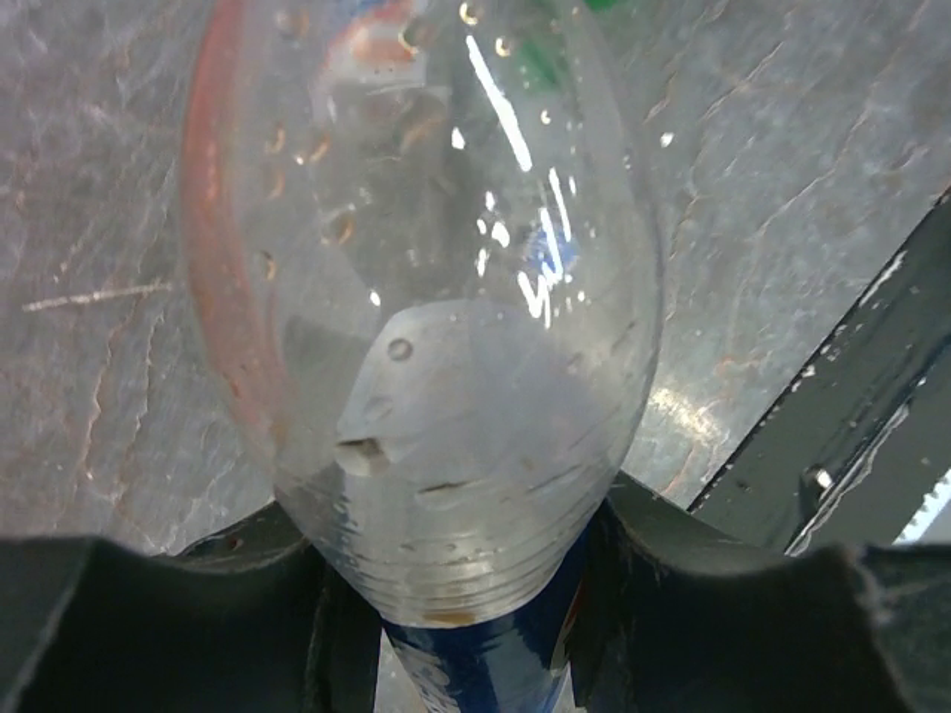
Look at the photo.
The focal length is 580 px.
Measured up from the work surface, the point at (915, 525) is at 0.0 centimeters.
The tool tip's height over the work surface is 16.2 centimeters.
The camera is 31.0 centimeters above the work surface.
